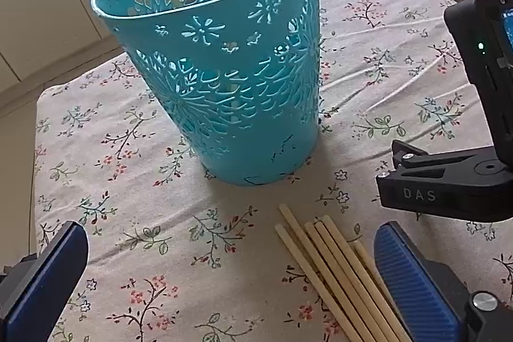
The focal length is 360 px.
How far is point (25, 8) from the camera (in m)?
1.048
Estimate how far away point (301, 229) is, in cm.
23.1
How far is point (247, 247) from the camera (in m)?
0.234
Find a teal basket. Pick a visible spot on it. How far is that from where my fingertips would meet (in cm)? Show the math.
Where the fingertips would meet: at (228, 218), depth: about 13.1 cm
Teal basket: at (220, 48), depth: about 16.2 cm
Forward = object depth - fingertip depth = 16.2 - 13.1 = 3.1 cm
Right of the fingertips: about -0.4 cm
Down from the fingertips: about -7.0 cm
Total distance = sqrt(forward^2 + right^2 + down^2) = sqrt(3.1^2 + (-0.4)^2 + (-7.0)^2) = 7.7 cm
